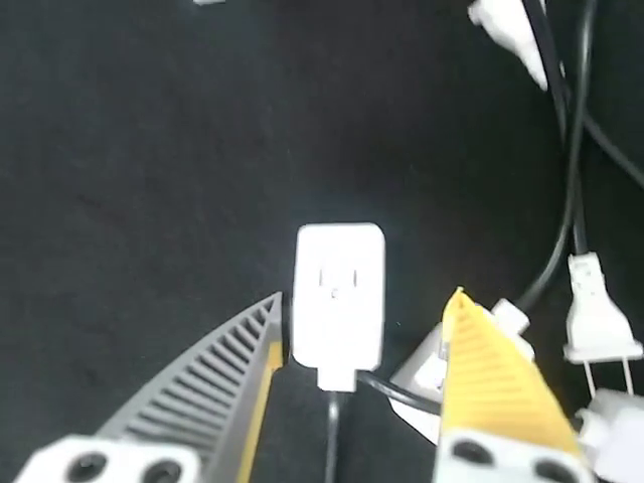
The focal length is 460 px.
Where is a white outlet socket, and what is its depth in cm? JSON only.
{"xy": [339, 296], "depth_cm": 11.9}
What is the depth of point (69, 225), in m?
0.181
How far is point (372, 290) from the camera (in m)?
0.118
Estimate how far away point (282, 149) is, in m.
0.174
